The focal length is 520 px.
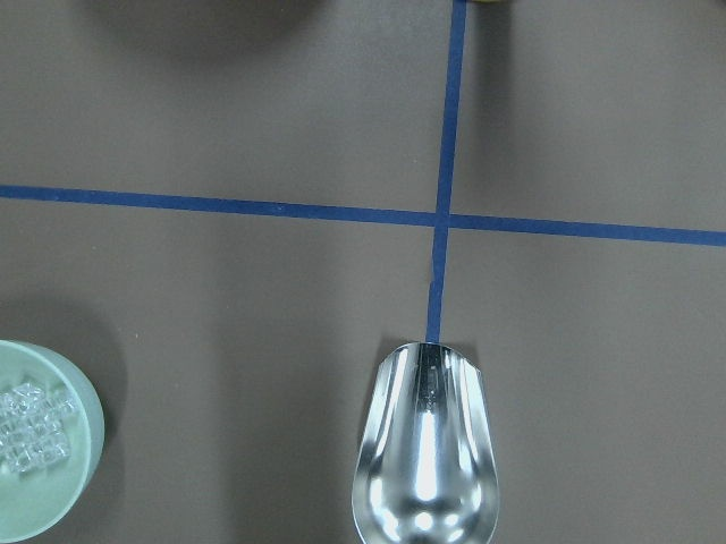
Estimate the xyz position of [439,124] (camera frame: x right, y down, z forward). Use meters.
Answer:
(0.054, -0.105, 0.376)

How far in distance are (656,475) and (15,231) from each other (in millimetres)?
505

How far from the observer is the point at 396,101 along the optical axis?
37.7cm

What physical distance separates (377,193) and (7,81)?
0.292 m

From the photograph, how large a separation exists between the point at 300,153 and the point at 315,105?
3.6 cm

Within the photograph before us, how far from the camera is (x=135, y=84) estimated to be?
0.388m

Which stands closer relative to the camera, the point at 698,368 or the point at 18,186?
the point at 698,368

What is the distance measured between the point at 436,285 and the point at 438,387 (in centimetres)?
7.2

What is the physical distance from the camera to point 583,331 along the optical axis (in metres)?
0.374

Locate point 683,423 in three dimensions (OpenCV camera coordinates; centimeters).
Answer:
(22.7, 10.9, 37.2)

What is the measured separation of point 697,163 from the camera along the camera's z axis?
1.203 feet

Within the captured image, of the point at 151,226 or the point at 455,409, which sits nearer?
the point at 455,409

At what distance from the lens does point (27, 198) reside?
1.295ft

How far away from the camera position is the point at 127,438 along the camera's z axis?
396 mm

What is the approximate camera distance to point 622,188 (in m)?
0.370

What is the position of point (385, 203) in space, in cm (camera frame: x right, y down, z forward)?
(1.5, -4.9, 38.0)

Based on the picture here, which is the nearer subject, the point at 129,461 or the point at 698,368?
the point at 698,368

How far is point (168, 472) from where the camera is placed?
395mm

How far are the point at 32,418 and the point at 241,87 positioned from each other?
28.9cm

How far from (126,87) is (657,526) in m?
0.502

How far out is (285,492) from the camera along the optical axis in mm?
390
